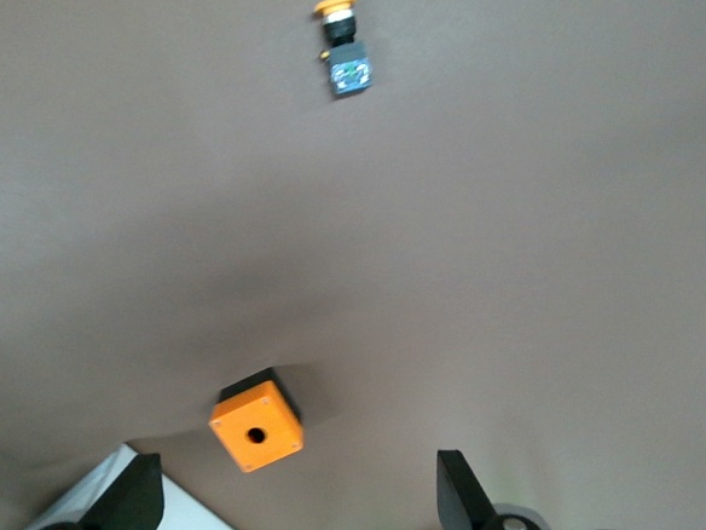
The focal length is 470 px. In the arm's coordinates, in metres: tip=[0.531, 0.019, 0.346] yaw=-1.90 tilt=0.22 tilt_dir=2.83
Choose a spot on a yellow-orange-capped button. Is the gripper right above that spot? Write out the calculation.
Yellow-orange-capped button: at (343, 46)
Going straight down, the gripper lands at: (314, 237)
Offset right in the picture ≈ 0.030 m
Offset up in the picture ≈ 0.177 m
Picture right, in the arm's axes = (cos(yaw), sin(yaw)) = (cos(-1.90), sin(-1.90)) = (-0.323, -0.946)
Picture up, in the arm's axes = (-sin(yaw), cos(yaw)) = (0.946, -0.323)
Move = offset right × picture right + offset up × picture up = 0.030 × (-0.323, -0.946) + 0.177 × (0.946, -0.323) = (0.158, -0.086) m
Goal = tip + move = (0.531, 0.019) + (0.158, -0.086) = (0.689, -0.067) m
Length of the move = √(0.158² + (-0.086)²) = 0.180 m
Lined up (within 0.02 m)? 0.180 ≥ 0.02, so no
